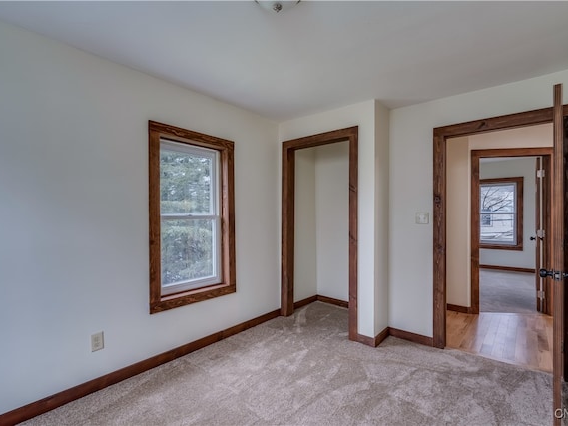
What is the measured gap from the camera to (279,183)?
12.1ft

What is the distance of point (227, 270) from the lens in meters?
3.10

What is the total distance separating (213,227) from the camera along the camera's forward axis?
3.09m

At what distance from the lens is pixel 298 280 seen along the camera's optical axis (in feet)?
13.6

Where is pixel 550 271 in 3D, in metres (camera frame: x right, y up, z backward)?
(1.51, -0.33, -1.75)

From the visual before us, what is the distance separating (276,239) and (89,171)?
2140mm

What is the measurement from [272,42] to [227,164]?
1384 millimetres

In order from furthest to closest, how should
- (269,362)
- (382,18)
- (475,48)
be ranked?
(269,362) > (475,48) > (382,18)

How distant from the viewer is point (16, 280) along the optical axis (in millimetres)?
1777

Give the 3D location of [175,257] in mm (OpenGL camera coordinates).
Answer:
(-1013, -417, -2748)

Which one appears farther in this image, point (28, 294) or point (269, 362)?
point (269, 362)

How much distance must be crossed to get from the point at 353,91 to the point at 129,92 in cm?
191

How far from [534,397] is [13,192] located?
3673mm

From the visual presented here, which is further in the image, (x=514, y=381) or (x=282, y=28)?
(x=514, y=381)

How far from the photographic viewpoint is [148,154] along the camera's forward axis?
2.43 metres

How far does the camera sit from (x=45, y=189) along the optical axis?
1885 millimetres

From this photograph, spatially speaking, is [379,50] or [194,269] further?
[194,269]

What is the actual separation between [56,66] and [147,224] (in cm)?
124

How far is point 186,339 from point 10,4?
2619 millimetres

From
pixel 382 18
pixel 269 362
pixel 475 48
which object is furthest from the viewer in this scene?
pixel 269 362

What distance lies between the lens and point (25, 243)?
1808 mm

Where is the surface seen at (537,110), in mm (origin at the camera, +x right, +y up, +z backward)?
(2041, 829, -2476)

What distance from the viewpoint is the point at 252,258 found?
3391 millimetres
